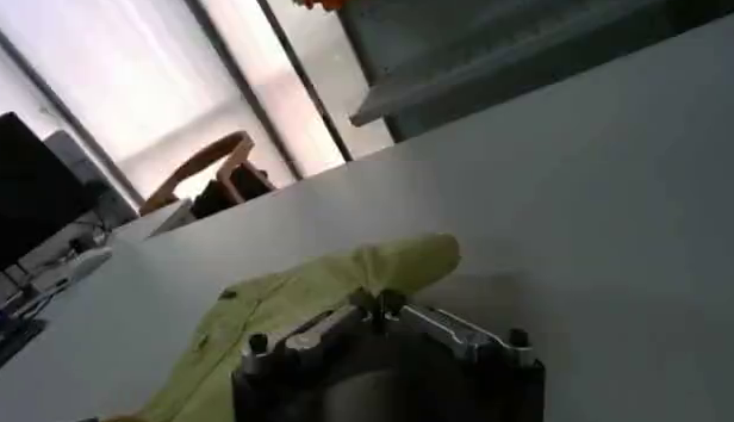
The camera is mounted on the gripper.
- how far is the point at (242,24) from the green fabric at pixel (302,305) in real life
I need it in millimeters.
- It's about 1798 mm.
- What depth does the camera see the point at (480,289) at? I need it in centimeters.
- Looks like 28.0 cm.
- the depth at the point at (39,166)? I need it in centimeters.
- Somewhere near 110.7 cm.
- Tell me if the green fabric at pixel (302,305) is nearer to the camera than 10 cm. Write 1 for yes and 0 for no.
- 0
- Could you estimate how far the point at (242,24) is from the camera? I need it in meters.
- 1.765 m or so.
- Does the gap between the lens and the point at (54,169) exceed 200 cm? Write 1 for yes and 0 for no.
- 0
